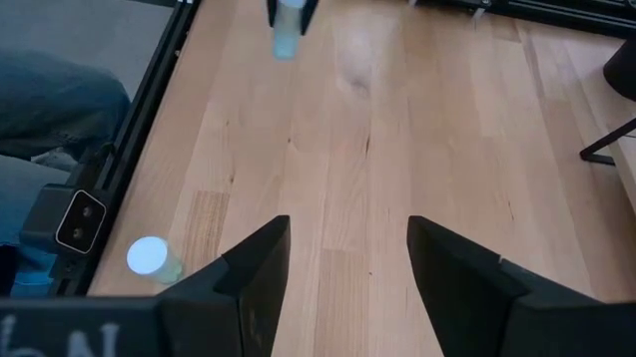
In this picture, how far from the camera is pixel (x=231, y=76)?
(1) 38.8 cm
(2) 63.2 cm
1

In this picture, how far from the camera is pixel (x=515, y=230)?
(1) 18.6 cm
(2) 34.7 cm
2

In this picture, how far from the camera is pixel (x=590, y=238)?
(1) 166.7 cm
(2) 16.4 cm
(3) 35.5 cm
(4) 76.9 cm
3

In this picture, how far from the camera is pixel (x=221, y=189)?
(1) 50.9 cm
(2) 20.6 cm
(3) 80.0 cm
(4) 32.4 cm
4

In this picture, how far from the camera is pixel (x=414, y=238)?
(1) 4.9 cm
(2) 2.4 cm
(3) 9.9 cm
3

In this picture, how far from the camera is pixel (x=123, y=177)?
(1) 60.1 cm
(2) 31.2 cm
2

